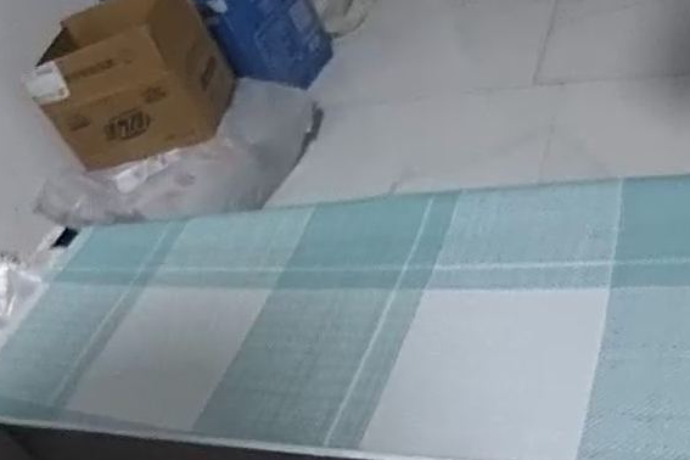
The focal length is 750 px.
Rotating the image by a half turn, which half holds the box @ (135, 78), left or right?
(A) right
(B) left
A
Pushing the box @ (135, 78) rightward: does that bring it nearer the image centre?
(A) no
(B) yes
B
